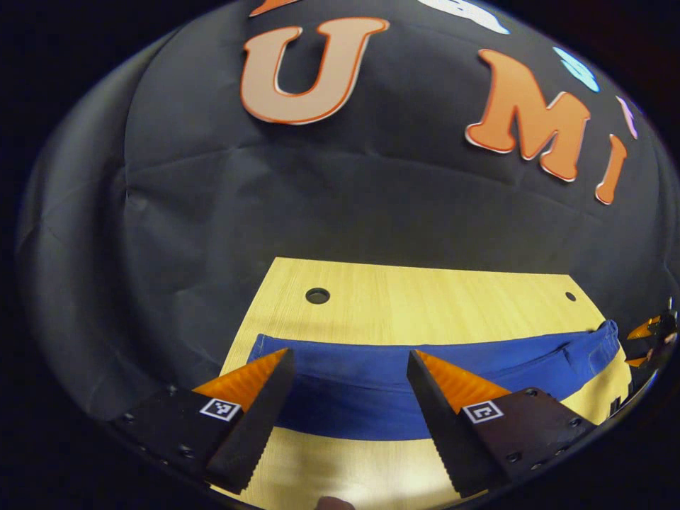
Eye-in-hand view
pixel x=360, y=284 depth from viewpoint: 526 mm.
est. distance pixel x=501, y=265 to pixel x=367, y=159: 509 mm.
pixel x=319, y=192–pixel x=418, y=280 distance: 340 mm.
